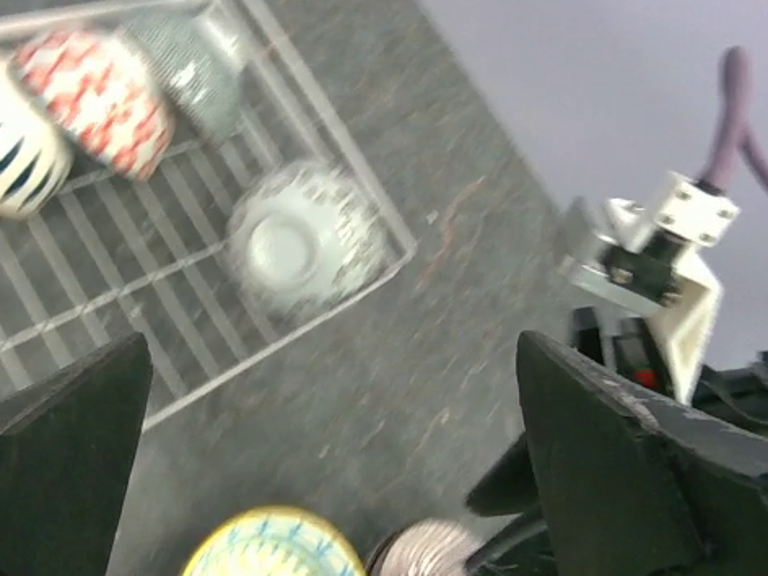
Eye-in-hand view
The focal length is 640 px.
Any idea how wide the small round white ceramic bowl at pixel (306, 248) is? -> about 110 mm
